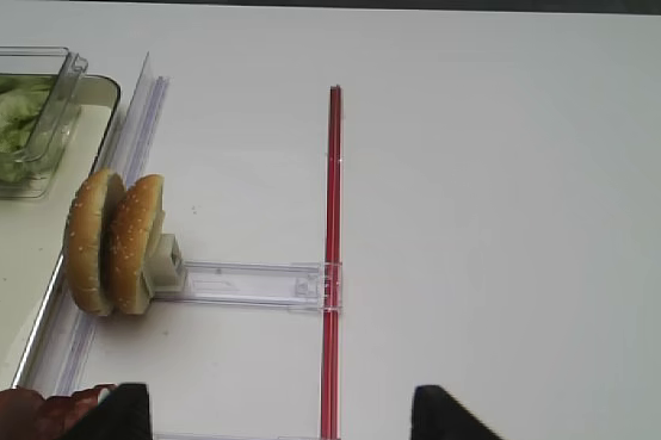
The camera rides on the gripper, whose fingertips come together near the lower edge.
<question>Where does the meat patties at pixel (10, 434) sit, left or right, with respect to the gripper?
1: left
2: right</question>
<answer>1: left</answer>
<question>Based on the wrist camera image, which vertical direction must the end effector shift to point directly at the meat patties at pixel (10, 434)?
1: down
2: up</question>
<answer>1: down</answer>
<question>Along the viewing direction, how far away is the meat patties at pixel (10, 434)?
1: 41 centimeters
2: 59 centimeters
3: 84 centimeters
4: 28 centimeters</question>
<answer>4: 28 centimeters</answer>
